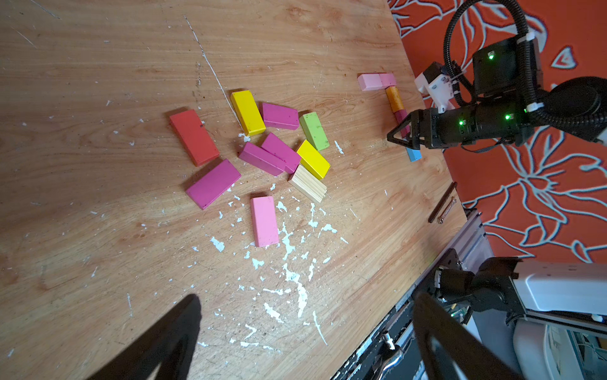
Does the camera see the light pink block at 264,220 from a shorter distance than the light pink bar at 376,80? yes
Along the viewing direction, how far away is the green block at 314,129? about 35.3cm
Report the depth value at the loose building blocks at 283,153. about 31.1cm
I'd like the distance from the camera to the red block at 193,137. about 25.4cm
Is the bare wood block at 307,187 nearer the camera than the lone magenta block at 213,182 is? no
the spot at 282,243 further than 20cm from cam yes
